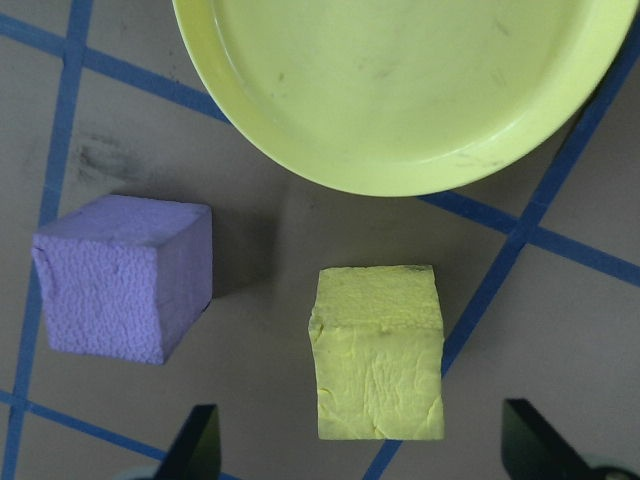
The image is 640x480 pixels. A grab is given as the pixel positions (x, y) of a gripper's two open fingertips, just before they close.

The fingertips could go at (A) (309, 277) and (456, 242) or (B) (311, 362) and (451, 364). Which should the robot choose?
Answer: B

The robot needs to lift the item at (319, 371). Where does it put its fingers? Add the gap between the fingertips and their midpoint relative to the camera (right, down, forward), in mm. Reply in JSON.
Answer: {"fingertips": [[301, 348], [457, 344]], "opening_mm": 77, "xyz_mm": [27, 53, 230]}

